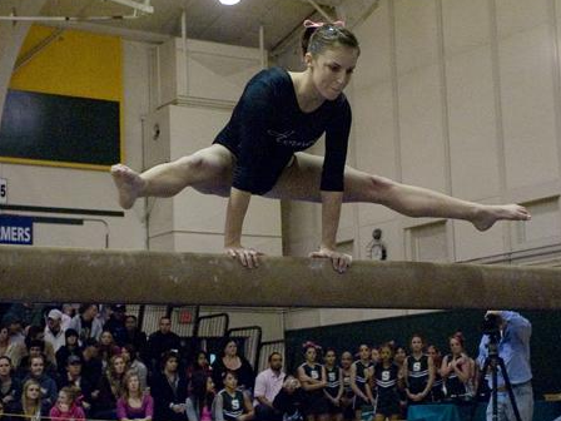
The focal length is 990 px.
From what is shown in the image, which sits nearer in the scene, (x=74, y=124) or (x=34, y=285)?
(x=34, y=285)

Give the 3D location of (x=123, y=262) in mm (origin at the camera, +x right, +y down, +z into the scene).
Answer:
(-667, 220, 4191)

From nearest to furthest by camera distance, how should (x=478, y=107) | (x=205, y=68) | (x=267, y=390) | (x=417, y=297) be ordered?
1. (x=417, y=297)
2. (x=267, y=390)
3. (x=478, y=107)
4. (x=205, y=68)

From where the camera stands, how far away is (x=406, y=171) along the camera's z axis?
15.2 meters

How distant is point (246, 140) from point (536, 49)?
970cm

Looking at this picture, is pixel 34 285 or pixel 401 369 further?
pixel 401 369

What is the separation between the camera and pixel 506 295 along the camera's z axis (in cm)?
510

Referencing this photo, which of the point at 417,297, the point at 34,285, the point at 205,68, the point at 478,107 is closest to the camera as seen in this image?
the point at 34,285

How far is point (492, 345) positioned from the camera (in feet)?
24.4

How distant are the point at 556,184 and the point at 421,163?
102 inches

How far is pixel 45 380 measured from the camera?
9.52 m

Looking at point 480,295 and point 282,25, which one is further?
point 282,25

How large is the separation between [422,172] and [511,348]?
5.91 meters

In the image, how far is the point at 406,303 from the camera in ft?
15.8

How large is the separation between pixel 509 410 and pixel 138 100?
9765 millimetres

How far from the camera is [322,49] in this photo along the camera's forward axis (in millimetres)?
4376

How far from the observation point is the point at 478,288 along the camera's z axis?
5.00 metres

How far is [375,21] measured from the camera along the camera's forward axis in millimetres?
15996

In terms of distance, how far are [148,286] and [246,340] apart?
1185 centimetres

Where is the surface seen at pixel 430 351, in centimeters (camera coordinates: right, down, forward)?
(184, 173, 1215)

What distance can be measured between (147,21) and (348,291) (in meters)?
12.9

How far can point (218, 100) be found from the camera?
55.7ft

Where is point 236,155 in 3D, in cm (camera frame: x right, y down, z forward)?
(-21, -26, 476)
